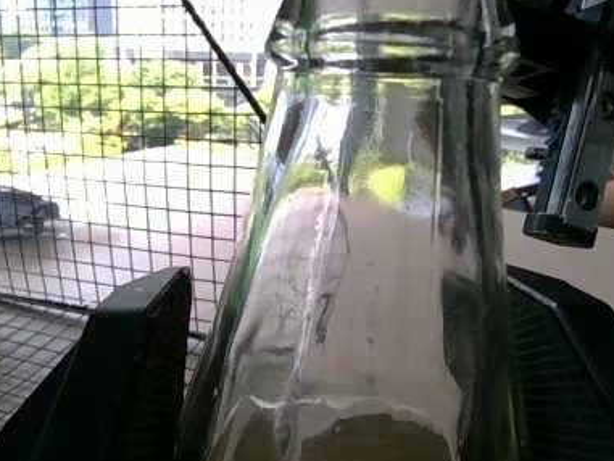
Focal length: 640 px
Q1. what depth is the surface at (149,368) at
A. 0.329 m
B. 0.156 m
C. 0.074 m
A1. C. 0.074 m

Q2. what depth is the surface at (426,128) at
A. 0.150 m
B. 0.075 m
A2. B. 0.075 m

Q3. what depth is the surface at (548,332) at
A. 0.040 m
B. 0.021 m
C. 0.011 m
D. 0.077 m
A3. D. 0.077 m

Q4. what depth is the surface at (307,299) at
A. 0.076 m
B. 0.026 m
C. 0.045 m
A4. A. 0.076 m

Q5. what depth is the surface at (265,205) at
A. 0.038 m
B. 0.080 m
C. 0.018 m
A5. B. 0.080 m

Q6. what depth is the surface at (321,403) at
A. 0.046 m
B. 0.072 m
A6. B. 0.072 m

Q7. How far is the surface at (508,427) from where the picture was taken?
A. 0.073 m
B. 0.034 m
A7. A. 0.073 m

